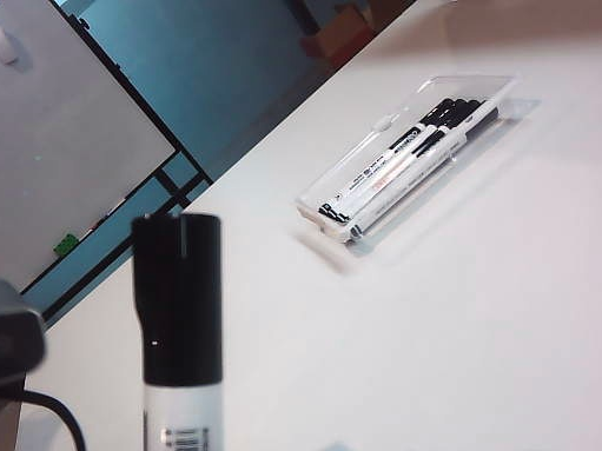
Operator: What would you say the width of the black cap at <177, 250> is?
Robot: 1.6 centimeters
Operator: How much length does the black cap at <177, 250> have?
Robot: 3.0 centimeters
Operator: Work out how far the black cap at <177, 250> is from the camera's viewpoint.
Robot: 9.6 centimeters
